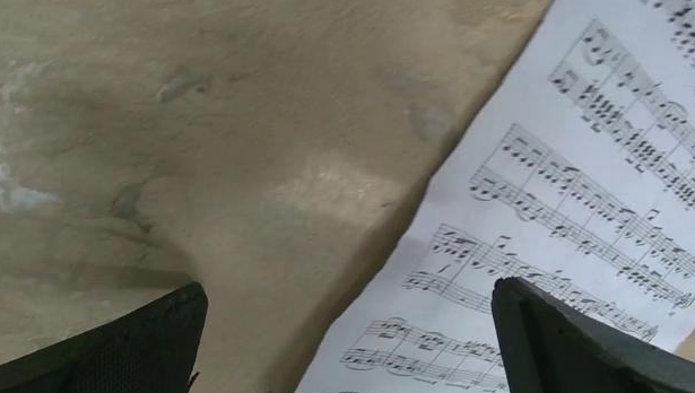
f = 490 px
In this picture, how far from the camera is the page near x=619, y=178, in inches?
~7.5 in
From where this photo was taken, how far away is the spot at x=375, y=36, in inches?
~5.2 in
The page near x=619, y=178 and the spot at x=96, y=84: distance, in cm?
~18.6 cm
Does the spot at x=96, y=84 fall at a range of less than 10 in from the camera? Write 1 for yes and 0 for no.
1
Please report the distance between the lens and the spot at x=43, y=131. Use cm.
~12.1 cm
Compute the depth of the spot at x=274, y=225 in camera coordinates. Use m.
~0.154 m
